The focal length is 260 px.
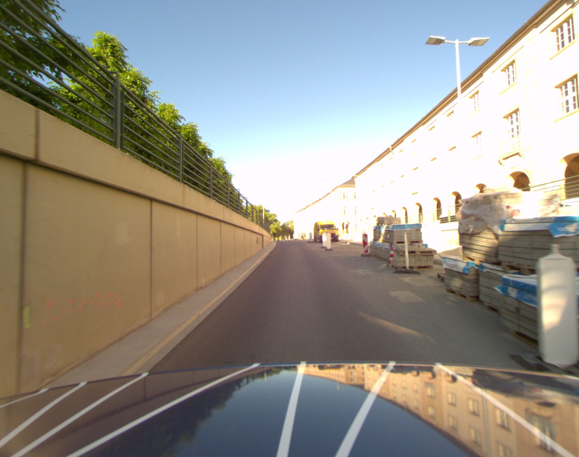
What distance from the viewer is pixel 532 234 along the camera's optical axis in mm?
3323

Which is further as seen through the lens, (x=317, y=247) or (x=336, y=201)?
(x=336, y=201)

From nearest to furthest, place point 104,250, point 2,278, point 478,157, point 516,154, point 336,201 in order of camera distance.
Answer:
point 2,278
point 104,250
point 516,154
point 478,157
point 336,201

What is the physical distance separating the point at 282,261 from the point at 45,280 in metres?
11.0

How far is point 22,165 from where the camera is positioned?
2466 mm

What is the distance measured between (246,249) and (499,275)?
34.0 ft

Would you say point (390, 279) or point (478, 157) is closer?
point (390, 279)

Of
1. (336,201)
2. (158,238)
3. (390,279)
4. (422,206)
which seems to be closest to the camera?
(158,238)

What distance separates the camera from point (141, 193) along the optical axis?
417 cm

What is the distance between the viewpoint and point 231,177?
3456 cm

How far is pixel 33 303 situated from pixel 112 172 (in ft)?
5.64

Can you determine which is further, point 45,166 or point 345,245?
point 345,245

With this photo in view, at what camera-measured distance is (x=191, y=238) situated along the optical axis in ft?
20.4

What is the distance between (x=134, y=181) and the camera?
4023 millimetres

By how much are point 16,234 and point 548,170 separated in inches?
918

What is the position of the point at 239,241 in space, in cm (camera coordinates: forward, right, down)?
(1128, -205, 56)

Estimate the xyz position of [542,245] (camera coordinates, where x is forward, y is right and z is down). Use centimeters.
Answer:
(318, 325, 22)

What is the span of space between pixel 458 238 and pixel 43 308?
611 cm

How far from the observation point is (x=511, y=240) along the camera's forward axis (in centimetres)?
365

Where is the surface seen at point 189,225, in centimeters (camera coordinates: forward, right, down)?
(604, -221, -6)

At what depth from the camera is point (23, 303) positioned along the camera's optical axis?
2.51 metres

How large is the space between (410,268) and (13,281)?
9031 millimetres

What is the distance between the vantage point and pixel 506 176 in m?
18.9
